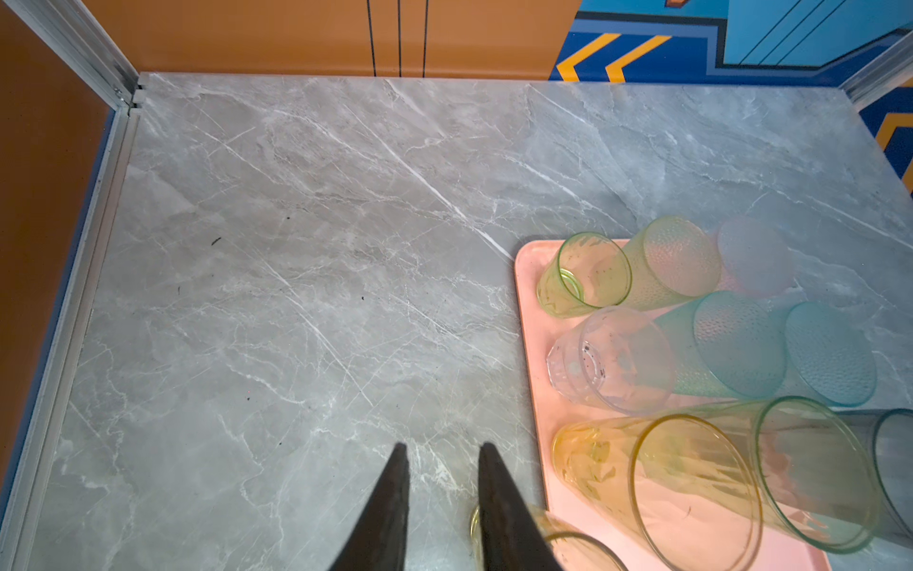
[request] Would the salmon-pink rectangular plastic tray seen at (784, 554) remain out ahead of the end effector after it moves 21 cm forward? Yes or no?
[reply] no
[request] In the wrist-mounted camera's frame, is an up or a down shift needed to point at the salmon-pink rectangular plastic tray seen at (784, 554)?
[reply] down
[request] how far left-right is the salmon-pink rectangular plastic tray seen at (784, 554) relative to the hand
[cm] Number only. Use signs: + is left.
[reply] -33.3
